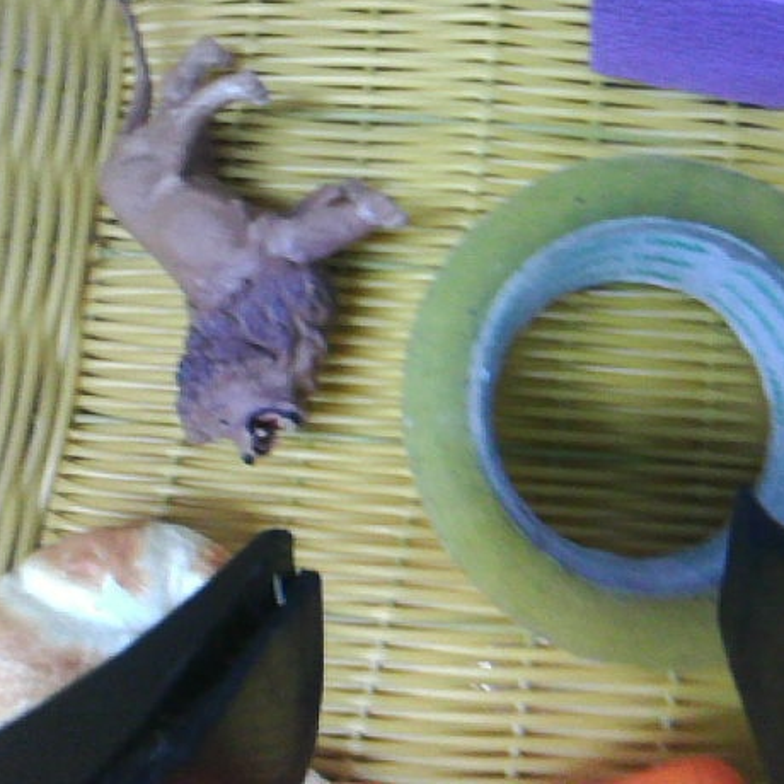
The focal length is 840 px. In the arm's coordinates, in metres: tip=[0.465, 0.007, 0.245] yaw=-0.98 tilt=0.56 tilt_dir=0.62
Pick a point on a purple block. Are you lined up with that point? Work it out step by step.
Purple block: pixel (755, 34)
Where the gripper would land: (524, 564)
Gap right in the image ≈ 0.058 m
Gap up in the image ≈ 0.122 m
Image right, in the arm's axes = (cos(yaw), sin(yaw)) = (cos(-0.98), sin(-0.98)) = (0.557, -0.830)
Image up, in the arm's axes = (-sin(yaw), cos(yaw)) = (0.830, 0.557)
Move = gap right × image right + gap up × image up = 0.058 × (0.557, -0.830) + 0.122 × (0.830, 0.557) = (0.134, 0.020) m
Goal = tip + move = (0.465, 0.007) + (0.134, 0.020) = (0.599, 0.027) m
Length of the move = √(0.134² + 0.020²) = 0.135 m
Lined up (within 0.02 m)? 0.135 ≥ 0.02, so no
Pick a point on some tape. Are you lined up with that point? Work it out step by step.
Tape: pixel (703, 230)
Where the gripper would land: (524, 564)
Gap right in the image ≈ 0.042 m
Gap up in the image ≈ 0.074 m
Image right, in the arm's axes = (cos(yaw), sin(yaw)) = (cos(-0.98), sin(-0.98)) = (0.557, -0.830)
Image up, in the arm's axes = (-sin(yaw), cos(yaw)) = (0.830, 0.557)
Move = gap right × image right + gap up × image up = 0.042 × (0.557, -0.830) + 0.074 × (0.830, 0.557) = (0.085, 0.006) m
Goal = tip + move = (0.465, 0.007) + (0.085, 0.006) = (0.550, 0.013) m
Length of the move = √(0.085² + 0.006²) = 0.085 m
Lined up (within 0.02 m)? 0.085 ≥ 0.02, so no
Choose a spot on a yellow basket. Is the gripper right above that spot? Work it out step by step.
Yellow basket: pixel (438, 84)
Where the gripper would land: (524, 564)
Gap right in the image ≈ -0.023 m
Gap up in the image ≈ 0.137 m
Image right, in the arm's axes = (cos(yaw), sin(yaw)) = (cos(-0.98), sin(-0.98)) = (0.557, -0.830)
Image up, in the arm's axes = (-sin(yaw), cos(yaw)) = (0.830, 0.557)
Move = gap right × image right + gap up × image up = -0.023 × (0.557, -0.830) + 0.137 × (0.830, 0.557) = (0.101, 0.095) m
Goal = tip + move = (0.465, 0.007) + (0.101, 0.095) = (0.566, 0.102) m
Length of the move = √(0.101² + 0.095²) = 0.139 m
Lined up (within 0.02 m)? 0.139 ≥ 0.02, so no
